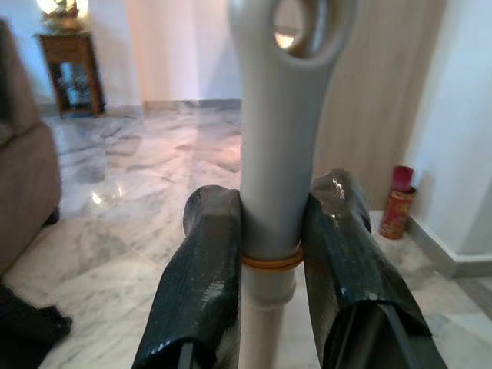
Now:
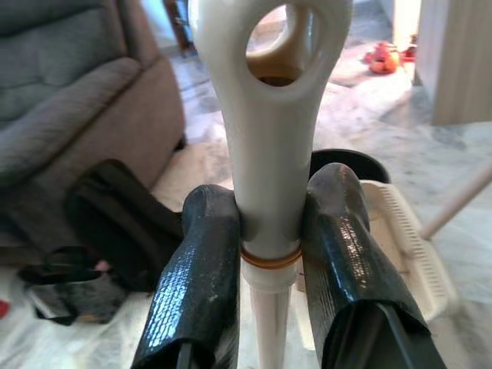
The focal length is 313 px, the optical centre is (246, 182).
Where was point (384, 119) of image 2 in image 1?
hidden
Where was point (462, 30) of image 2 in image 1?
[321, 143]
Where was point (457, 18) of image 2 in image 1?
[317, 134]
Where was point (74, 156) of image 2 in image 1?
out of view
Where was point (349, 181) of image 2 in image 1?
on the gripper
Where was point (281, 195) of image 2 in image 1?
moved
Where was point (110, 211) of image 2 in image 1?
out of view
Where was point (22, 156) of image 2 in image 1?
out of view
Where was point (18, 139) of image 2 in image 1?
out of view
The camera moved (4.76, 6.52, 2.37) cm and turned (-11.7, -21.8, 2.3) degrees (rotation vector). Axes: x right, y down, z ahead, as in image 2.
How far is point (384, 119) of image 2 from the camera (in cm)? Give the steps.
In image 1: hidden, so can't triangulate
Depth ≈ 132.5 cm
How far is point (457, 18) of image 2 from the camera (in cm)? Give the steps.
In image 1: (317, 134)
Lens distortion: small
With the camera's turn undone = (317, 134) rotated by (11.7, 21.8, -2.3) degrees = (468, 42)
Parallax in y = 42 - 18 = 24 px
Pixels from centre = 42 - 182 = -140 px
Depth = (focal length * move down - pixels from centre * move ahead) / parallax = (313 * 6.52 - (-140) * 2.37) / 24 = (2040.76 - (-331.8)) / 24 = 2372.56 / 24 = 98.9 cm
